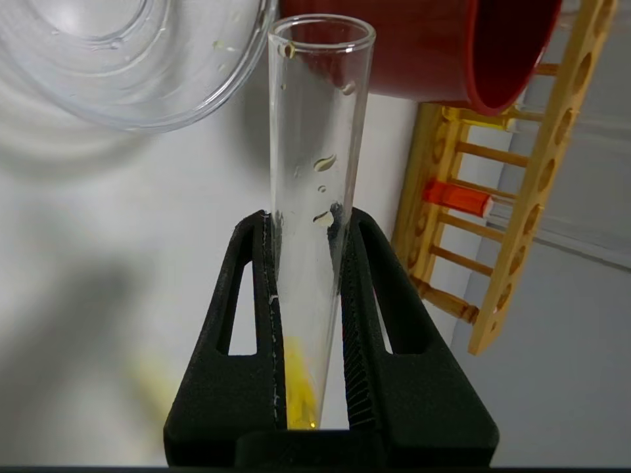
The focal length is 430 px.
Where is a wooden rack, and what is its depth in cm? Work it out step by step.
Pixel: (442, 123)
Opposite edges: (414, 130), (553, 180)
Size in the image = sqrt((553 - 414)^2 + (180 - 130)^2) = 148 px
True size: about 9.3 cm
Distance from the camera = focal length * true size / size in the image = 430 * 9.3 / 148 = 27.0 cm
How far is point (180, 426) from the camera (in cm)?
10.2
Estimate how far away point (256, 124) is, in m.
0.201
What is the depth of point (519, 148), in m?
0.451
